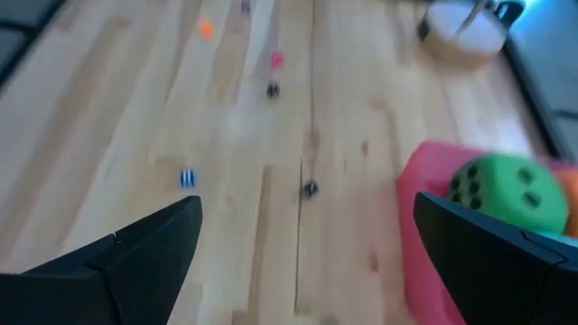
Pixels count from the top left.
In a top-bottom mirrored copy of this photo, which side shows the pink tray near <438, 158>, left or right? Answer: right
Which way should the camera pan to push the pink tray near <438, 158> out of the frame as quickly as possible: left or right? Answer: left
